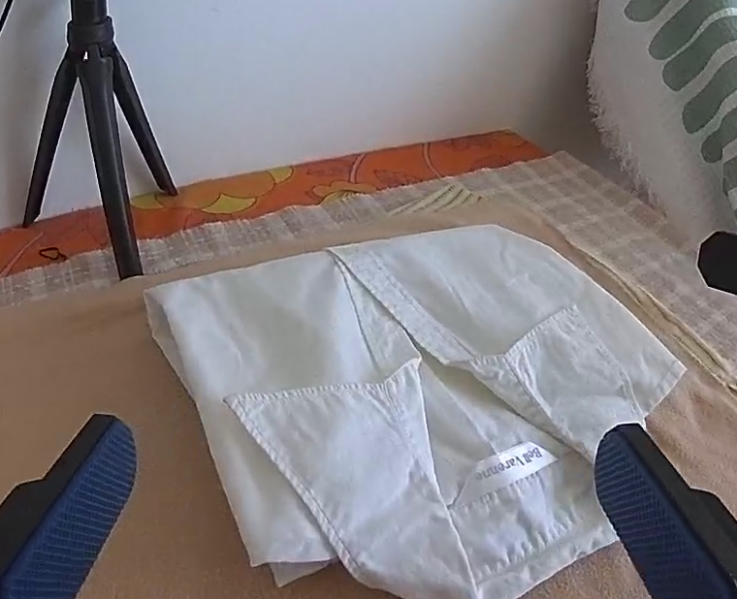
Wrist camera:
<question>At which pixel can you see a folded white shirt, and how far away, in cm?</question>
<answer>[410, 365], 29.9 centimeters</answer>
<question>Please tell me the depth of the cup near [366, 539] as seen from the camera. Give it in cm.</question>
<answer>not in frame</answer>
<question>If you measured from the camera, would the surface at [89, 315] or the surface at [433, 141] be closer?</question>
<answer>the surface at [89, 315]</answer>
